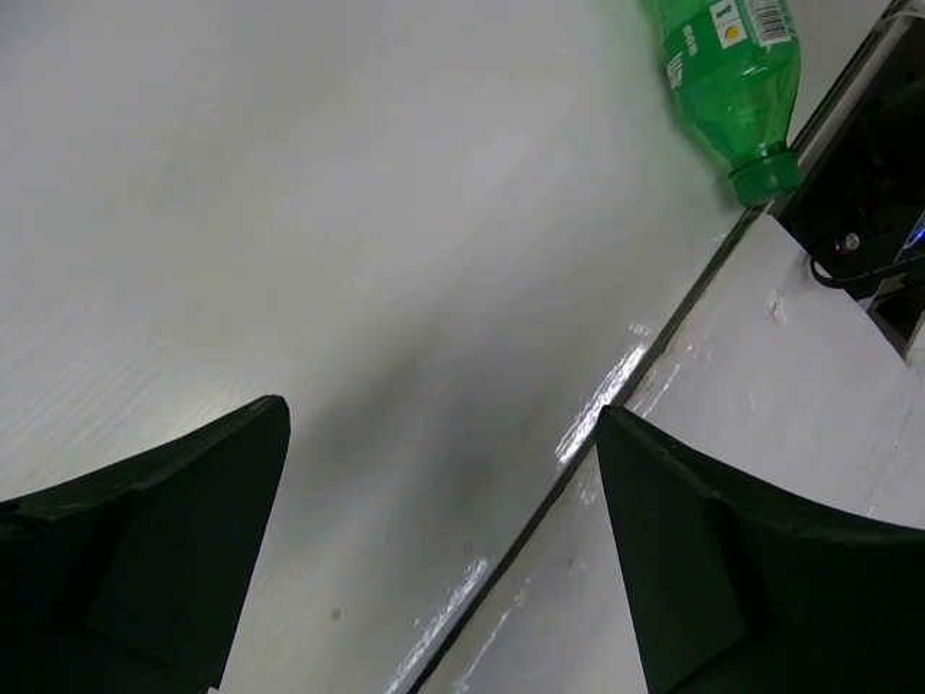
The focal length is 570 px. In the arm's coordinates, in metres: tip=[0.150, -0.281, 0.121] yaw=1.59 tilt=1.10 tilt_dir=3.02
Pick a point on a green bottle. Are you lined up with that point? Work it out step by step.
Green bottle: at (730, 65)
Where the gripper would land if lowered vertically: (384, 435)
Error right in the image ≈ 0.152 m
Error up in the image ≈ 0.177 m
Image right, in the arm's axes = (cos(yaw), sin(yaw)) = (cos(1.59), sin(1.59)) = (-0.019, 1.000)
Image up, in the arm's axes = (-sin(yaw), cos(yaw)) = (-1.000, -0.019)
Move = error right × image right + error up × image up = 0.152 × (-0.019, 1.000) + 0.177 × (-1.000, -0.019) = (-0.180, 0.149) m
New position = tip + move = (0.150, -0.281) + (-0.180, 0.149) = (-0.030, -0.132) m
Length of the move = √((-0.180)² + 0.149²) = 0.234 m
Lined up (within 0.02 m)? 0.234 ≥ 0.02, so no
